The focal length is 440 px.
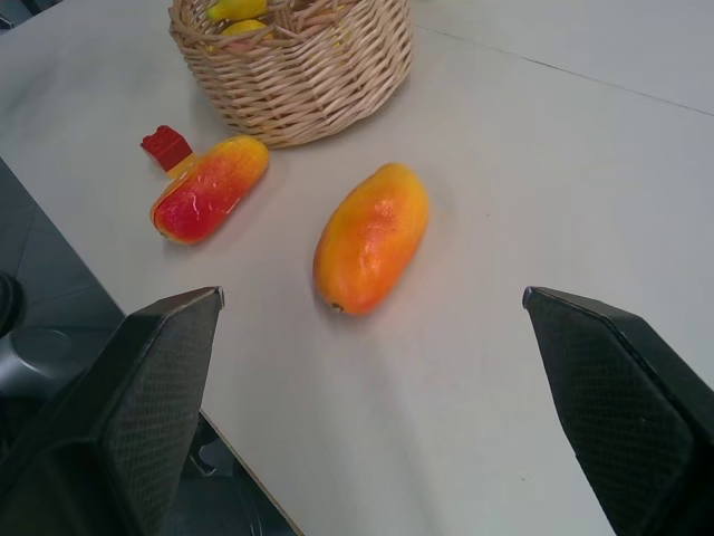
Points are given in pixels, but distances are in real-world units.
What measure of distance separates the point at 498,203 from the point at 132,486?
28.8 cm

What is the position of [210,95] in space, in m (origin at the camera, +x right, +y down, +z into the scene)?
(-0.115, -0.141, 0.358)

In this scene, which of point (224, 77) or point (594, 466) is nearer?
point (594, 466)

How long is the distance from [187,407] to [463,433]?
18.3cm

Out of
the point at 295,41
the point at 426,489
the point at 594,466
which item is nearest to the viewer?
the point at 594,466

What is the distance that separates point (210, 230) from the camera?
1.086 feet

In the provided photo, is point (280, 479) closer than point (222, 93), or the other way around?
point (280, 479)

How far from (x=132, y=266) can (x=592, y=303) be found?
13.78 inches

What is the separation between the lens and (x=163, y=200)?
1.027 feet

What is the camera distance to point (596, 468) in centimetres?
7.5

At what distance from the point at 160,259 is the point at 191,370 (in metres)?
0.296

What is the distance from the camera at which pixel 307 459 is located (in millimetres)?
240

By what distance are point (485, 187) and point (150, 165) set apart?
30.7 centimetres

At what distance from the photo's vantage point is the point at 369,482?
22.6 centimetres

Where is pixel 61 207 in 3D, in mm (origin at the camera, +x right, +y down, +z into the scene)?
(-274, -57, 413)

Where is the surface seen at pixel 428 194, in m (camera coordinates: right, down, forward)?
(0.057, -0.053, 0.322)

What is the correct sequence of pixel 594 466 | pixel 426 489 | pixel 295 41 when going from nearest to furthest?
pixel 594 466
pixel 426 489
pixel 295 41

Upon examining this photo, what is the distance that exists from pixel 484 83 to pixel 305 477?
1.101ft

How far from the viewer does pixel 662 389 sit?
2.42 inches

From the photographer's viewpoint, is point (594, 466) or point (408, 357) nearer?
point (594, 466)

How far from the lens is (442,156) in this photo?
339mm

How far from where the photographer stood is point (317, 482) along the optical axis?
0.233 meters

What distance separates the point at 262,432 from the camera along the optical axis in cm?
25.4
